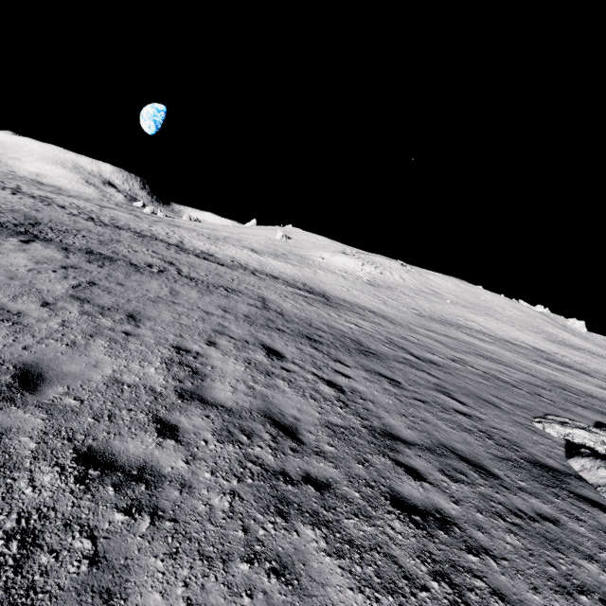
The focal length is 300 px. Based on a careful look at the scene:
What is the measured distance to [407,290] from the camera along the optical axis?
4947 centimetres

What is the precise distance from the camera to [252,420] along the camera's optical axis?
5426mm

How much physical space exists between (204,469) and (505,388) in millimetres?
14929

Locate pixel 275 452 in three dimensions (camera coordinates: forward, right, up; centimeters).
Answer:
(472, -44, -232)

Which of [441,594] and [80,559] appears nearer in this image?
[80,559]

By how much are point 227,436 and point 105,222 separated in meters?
38.5

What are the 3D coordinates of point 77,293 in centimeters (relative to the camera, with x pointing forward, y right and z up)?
(931, -694, 31)

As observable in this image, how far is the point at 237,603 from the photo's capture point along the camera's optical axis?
2.55 m

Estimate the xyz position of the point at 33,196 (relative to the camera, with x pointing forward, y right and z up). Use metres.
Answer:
(39.09, -34.76, 13.74)

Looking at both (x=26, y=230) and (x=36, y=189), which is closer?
(x=26, y=230)

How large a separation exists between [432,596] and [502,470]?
14.3ft

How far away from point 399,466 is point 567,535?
265 centimetres

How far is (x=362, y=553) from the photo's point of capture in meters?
3.37

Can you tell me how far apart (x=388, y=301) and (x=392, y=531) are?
36269 millimetres

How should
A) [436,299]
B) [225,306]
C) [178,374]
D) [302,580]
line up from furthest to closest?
1. [436,299]
2. [225,306]
3. [178,374]
4. [302,580]

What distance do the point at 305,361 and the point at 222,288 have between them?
938cm

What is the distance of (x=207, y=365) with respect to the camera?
710 centimetres

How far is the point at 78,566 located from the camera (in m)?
2.48

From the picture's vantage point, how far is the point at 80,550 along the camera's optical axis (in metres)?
2.60

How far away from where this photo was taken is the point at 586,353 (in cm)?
4234

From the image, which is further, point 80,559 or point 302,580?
point 302,580

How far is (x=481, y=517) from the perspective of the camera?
458 centimetres

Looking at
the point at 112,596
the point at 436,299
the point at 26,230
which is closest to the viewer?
the point at 112,596
